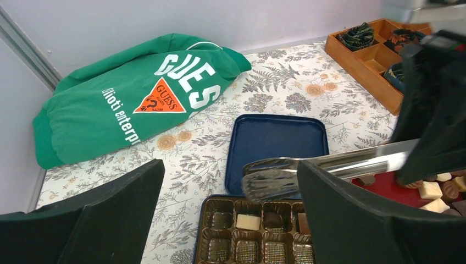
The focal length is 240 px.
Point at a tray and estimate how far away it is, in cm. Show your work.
Position in the image: (228, 245)
Opposite edges: (198, 229), (298, 229)
Size in pixels = 298 - 198 = 100 px
Physical size ~ 14.6 cm
Distance = focal length * physical size / size in pixels = 240 * 14.6 / 100 = 35.0 cm
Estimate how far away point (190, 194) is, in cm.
42.2
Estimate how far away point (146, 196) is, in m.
0.120
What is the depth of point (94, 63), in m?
0.565
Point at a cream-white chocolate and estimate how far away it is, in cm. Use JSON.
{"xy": [429, 190], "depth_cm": 37.9}
